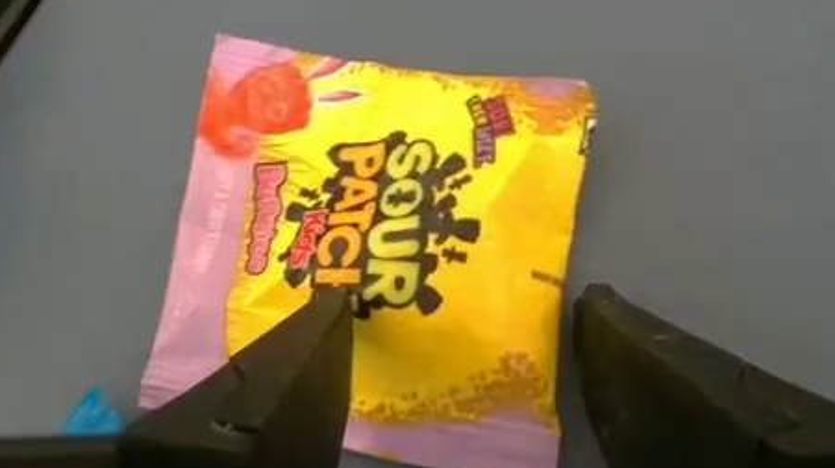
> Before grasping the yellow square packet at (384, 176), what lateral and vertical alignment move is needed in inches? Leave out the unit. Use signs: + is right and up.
(-0.6, +0.9)
